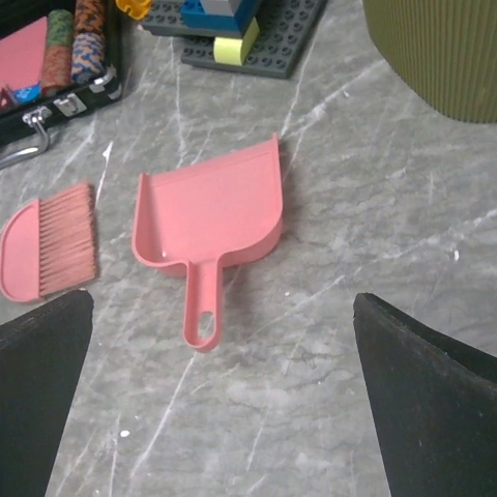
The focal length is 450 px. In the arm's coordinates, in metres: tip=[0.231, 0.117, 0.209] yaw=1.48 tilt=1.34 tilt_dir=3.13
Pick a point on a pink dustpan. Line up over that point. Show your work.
Pink dustpan: at (206, 228)
Spot straight below the gripper: (328, 390)
Gap right in the image ≈ -0.097 m
Gap up in the image ≈ 0.148 m
Image right, in the arm's axes = (cos(yaw), sin(yaw)) = (cos(1.48), sin(1.48)) = (0.091, 0.996)
Image up, in the arm's axes = (-sin(yaw), cos(yaw)) = (-0.996, 0.091)
Move = gap right × image right + gap up × image up = -0.097 × (0.091, 0.996) + 0.148 × (-0.996, 0.091) = (-0.156, -0.083) m
Target = tip + move = (0.231, 0.117) + (-0.156, -0.083) = (0.075, 0.034) m
Length of the move = √((-0.156)² + (-0.083)²) = 0.177 m
Lined up to begin with (within 0.02 m)? 0.177 ≥ 0.02, so no
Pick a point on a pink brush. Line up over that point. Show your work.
Pink brush: at (41, 263)
Spot straight below the gripper: (328, 390)
Gap right in the image ≈ -0.280 m
Gap up in the image ≈ 0.139 m
Image right, in the arm's axes = (cos(yaw), sin(yaw)) = (cos(1.48), sin(1.48)) = (0.091, 0.996)
Image up, in the arm's axes = (-sin(yaw), cos(yaw)) = (-0.996, 0.091)
Move = gap right × image right + gap up × image up = -0.280 × (0.091, 0.996) + 0.139 × (-0.996, 0.091) = (-0.164, -0.266) m
Target = tip + move = (0.231, 0.117) + (-0.164, -0.266) = (0.067, -0.149) m
Length of the move = √((-0.164)² + (-0.266)²) = 0.312 m
Lined up to begin with (within 0.02 m)? 0.312 ≥ 0.02, so no
